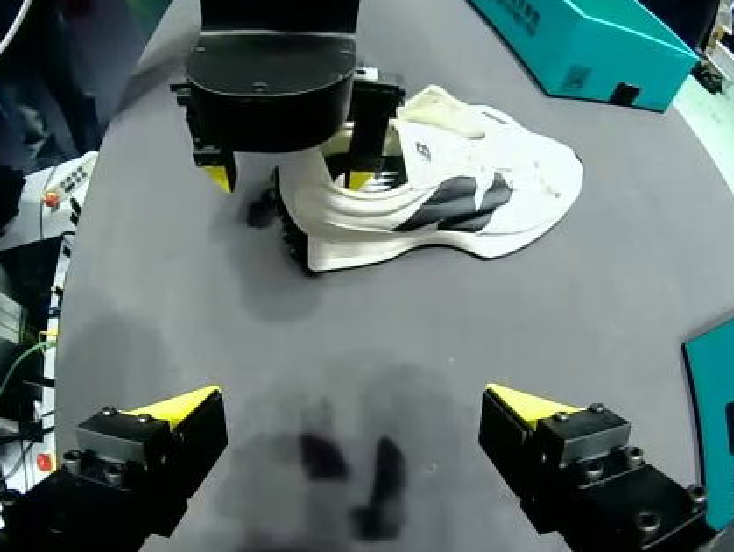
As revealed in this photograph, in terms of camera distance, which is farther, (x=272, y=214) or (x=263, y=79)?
(x=272, y=214)

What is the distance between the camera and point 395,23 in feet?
1.63

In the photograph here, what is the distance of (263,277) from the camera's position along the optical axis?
30.4 centimetres

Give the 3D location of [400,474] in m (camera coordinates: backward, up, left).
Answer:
(-0.244, -0.145, -0.025)

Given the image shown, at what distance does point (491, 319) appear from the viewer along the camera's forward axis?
0.976 ft

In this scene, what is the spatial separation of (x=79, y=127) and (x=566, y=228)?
152.0cm

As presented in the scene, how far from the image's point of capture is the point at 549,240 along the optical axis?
33.3 centimetres

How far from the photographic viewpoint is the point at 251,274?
30.4cm

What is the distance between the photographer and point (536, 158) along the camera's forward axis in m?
0.29

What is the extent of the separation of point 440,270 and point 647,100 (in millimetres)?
510

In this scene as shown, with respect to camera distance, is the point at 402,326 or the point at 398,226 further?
the point at 402,326

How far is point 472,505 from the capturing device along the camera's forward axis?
233mm

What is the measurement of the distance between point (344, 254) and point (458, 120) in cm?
14.4

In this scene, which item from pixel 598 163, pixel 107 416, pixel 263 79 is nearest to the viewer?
pixel 107 416

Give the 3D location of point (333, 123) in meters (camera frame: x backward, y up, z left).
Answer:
(-0.134, 0.058, 0.012)

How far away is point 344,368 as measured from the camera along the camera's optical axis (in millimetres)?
276

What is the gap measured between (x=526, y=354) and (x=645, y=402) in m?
0.15
